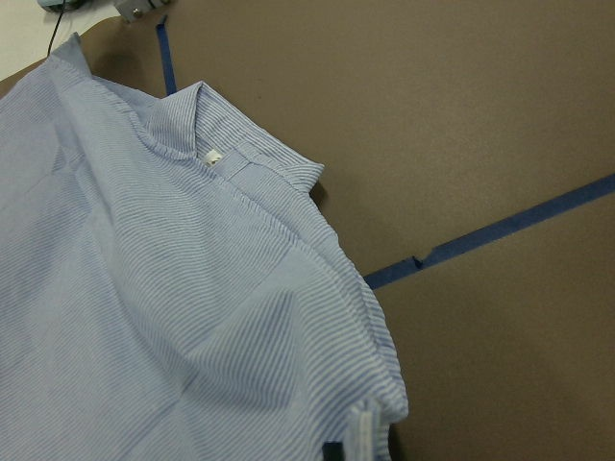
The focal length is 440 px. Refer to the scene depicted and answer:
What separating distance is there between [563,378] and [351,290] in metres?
0.107

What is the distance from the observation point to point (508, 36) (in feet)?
1.034

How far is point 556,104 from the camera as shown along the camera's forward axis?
0.278 metres

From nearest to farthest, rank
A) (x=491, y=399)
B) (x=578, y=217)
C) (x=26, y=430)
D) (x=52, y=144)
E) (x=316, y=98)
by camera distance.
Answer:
(x=491, y=399), (x=578, y=217), (x=26, y=430), (x=316, y=98), (x=52, y=144)

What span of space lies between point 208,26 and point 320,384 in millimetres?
380

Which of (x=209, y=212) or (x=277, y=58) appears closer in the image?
(x=209, y=212)

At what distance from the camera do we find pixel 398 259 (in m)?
0.261

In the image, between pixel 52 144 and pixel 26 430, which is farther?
pixel 52 144

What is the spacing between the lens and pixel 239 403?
0.220 metres

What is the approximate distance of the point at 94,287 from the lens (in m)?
0.310

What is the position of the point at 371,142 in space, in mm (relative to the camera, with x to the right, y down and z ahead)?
(43, -60, 308)

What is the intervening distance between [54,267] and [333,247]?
22.4 cm

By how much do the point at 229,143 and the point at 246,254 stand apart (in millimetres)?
115

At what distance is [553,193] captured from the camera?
25.2 centimetres

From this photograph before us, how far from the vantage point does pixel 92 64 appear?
0.465m

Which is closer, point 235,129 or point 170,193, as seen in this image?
point 170,193

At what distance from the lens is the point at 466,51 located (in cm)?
32.1

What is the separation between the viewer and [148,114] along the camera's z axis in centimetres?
37.6

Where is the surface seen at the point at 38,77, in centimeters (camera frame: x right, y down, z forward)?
(-27.0, -15.2, 44.3)

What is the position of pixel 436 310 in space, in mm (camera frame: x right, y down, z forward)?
(69, 44, 241)

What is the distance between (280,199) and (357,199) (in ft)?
0.168

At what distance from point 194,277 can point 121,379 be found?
7.6 cm

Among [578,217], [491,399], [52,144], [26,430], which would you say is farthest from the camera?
[52,144]
